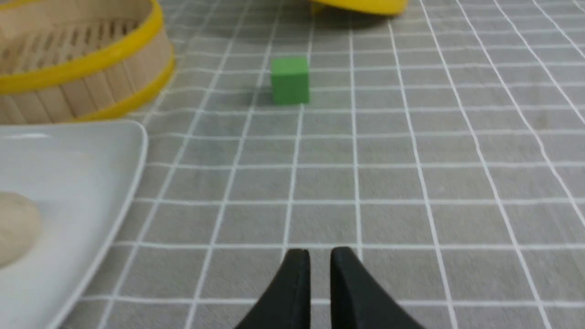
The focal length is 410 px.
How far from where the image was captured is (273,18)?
560 millimetres

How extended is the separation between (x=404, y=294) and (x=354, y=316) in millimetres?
172

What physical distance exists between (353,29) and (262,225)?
0.330 metres

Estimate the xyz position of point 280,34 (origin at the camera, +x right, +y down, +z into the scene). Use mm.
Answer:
(-26, -172, 521)

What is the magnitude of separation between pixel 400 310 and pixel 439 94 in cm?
35.2

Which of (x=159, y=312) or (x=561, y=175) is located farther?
(x=561, y=175)

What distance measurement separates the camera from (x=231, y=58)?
480mm

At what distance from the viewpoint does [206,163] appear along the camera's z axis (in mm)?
341

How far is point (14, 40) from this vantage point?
1.496ft

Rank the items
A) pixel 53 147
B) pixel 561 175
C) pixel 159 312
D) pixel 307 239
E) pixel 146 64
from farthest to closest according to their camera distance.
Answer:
pixel 146 64
pixel 53 147
pixel 561 175
pixel 307 239
pixel 159 312

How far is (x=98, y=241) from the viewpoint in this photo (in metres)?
0.272

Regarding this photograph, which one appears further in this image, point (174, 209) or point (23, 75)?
point (23, 75)

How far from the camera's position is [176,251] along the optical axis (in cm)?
27.4

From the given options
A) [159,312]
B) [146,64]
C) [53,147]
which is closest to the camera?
[159,312]

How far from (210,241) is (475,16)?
445 mm

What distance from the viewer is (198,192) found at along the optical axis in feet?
1.035

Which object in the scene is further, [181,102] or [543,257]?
[181,102]

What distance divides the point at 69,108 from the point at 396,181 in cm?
28.7

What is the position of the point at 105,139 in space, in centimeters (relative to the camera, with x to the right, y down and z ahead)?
(-16.1, -2.7, 34.3)

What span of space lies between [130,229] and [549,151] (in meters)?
0.323

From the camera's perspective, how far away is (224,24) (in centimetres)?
55.6

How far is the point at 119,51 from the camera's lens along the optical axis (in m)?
0.371

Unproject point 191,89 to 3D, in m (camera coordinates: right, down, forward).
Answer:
(-0.114, -0.086, 0.432)
